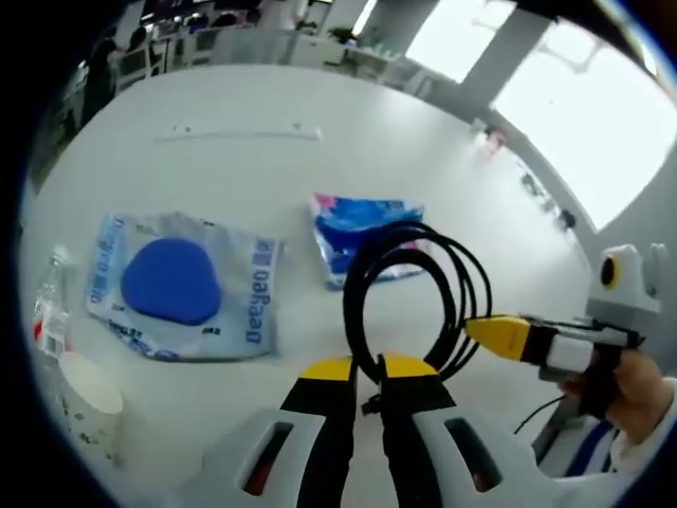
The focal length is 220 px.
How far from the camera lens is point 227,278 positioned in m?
0.162

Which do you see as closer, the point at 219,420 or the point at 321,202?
the point at 219,420

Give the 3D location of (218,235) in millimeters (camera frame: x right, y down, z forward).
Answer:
(-129, -23, 175)

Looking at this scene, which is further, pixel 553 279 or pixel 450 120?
pixel 450 120

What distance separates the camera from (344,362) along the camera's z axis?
10.3 cm

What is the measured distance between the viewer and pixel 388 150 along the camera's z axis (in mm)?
392

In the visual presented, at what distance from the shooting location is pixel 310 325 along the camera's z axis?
0.182m

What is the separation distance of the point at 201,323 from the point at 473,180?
59.1 cm

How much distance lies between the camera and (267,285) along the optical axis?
162 mm

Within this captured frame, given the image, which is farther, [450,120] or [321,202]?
[450,120]

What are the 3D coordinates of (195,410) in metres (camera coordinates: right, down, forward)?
(-0.126, 0.114, 0.107)

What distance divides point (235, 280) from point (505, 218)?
0.545m

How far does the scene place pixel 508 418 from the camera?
190mm

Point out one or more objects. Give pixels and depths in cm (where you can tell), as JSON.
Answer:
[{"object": "plastic bottle", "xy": [50, 308]}, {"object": "white table", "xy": [317, 179], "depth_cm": 27.9}, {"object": "blue-pink packet", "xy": [355, 228], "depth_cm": 21.9}, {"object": "white strip", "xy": [238, 133], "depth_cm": 27.7}, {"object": "paper cup", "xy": [90, 396]}, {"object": "black cable coil", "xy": [414, 292]}]

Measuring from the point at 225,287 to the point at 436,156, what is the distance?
19.72 inches

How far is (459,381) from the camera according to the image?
200 millimetres

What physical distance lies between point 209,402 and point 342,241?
189mm

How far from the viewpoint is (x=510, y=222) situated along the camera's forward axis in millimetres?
455
